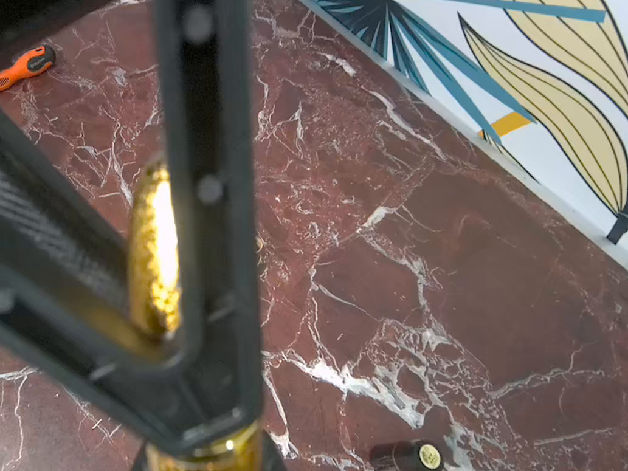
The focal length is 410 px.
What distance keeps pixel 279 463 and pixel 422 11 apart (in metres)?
0.563

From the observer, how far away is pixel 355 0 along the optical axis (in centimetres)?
59.2

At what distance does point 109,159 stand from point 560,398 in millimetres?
472

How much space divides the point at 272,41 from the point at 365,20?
5.29 inches

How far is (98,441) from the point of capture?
30.0 cm

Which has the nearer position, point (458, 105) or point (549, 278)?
point (549, 278)

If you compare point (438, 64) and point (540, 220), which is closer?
point (540, 220)

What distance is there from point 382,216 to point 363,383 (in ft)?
0.537

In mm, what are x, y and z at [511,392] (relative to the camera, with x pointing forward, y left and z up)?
(411, -157, -123)

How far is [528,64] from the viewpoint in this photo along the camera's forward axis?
49.8 centimetres

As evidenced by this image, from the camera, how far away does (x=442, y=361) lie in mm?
407

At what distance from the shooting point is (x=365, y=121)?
522 millimetres

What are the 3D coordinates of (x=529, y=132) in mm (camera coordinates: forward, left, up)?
(536, -228, 109)

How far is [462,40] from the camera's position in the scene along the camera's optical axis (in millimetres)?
528

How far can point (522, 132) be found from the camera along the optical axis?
54.0 centimetres

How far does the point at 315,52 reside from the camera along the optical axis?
1.846 ft

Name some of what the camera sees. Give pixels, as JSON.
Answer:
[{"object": "orange screwdriver", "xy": [25, 67]}]

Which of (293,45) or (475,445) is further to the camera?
(293,45)
